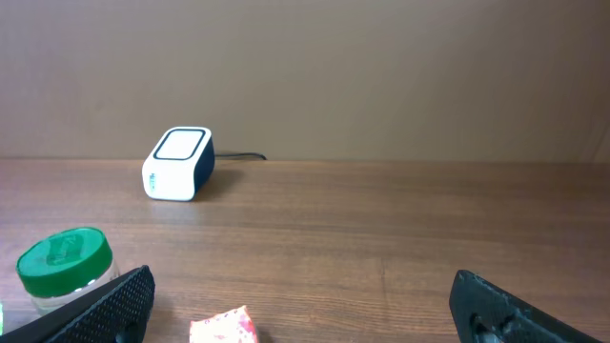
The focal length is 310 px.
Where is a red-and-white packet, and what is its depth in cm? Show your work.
Pixel: (227, 328)
Edge pixels: (191, 324), (253, 324)
Apparent size = 253 - 191 = 62 px
Actual size ≈ 5.3 cm
Depth = focal length · actual size / apparent size = 310 · 5.3 / 62 = 26.5 cm
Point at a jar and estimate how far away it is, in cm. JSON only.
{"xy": [67, 266], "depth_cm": 25.1}
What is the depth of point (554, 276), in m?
0.339
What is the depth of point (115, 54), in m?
0.570
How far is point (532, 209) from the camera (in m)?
0.458
